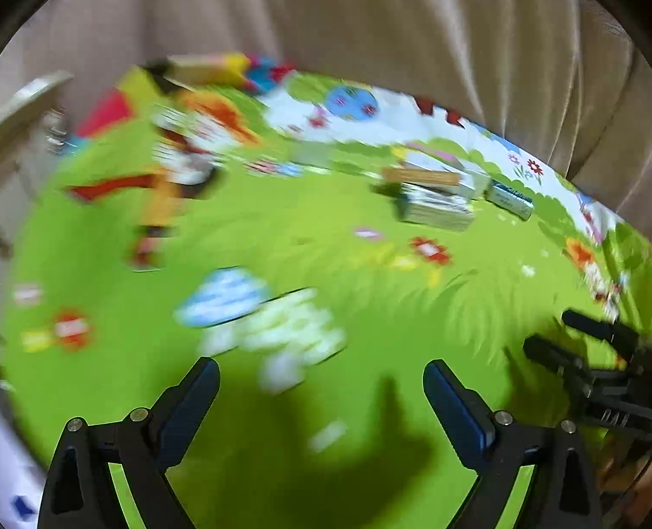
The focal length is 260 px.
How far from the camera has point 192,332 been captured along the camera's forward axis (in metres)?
0.144

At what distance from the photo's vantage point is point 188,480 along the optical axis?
3.42 inches

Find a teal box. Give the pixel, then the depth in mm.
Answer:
[509, 199], 289 mm

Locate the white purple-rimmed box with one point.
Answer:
(3, 452)

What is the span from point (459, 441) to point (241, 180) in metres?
0.278

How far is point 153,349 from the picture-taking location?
13.1 cm

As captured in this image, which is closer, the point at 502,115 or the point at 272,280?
the point at 272,280

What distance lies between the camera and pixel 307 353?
14.6 cm

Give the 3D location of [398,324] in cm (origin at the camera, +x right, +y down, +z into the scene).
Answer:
(4.7, 3.9, 16.6)

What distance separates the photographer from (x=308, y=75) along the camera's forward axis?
419mm

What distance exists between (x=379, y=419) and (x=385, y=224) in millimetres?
165

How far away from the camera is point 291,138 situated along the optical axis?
1.152 ft

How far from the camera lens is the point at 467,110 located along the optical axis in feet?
1.296

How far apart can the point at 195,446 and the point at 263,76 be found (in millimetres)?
518

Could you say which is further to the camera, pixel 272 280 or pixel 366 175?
pixel 366 175

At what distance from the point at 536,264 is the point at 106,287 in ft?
1.358

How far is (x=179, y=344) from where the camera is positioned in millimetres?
137

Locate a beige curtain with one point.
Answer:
(410, 40)

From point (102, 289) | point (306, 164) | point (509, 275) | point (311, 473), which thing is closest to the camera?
point (311, 473)

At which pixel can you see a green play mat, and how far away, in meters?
(368, 289), 0.183 meters

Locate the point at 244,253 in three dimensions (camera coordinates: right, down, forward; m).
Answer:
(-0.061, -0.008, 0.191)
